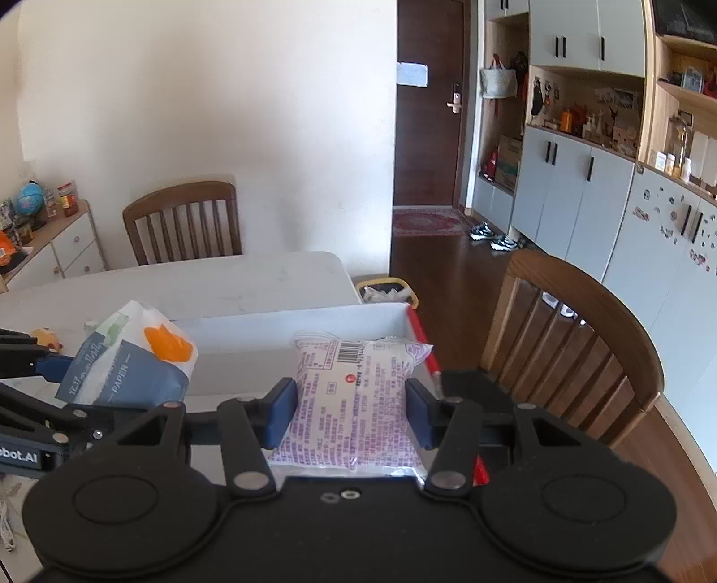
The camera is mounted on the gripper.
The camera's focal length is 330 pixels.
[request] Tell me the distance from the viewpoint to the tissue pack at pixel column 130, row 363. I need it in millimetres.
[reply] 142 millimetres.
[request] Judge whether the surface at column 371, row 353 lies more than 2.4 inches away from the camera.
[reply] Yes.
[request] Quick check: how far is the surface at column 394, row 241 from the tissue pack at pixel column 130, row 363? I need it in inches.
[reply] 95.4 inches.
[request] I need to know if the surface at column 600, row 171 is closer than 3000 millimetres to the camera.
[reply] Yes.
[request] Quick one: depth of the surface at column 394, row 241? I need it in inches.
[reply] 97.2 inches.
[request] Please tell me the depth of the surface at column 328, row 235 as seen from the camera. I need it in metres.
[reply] 1.342 metres.
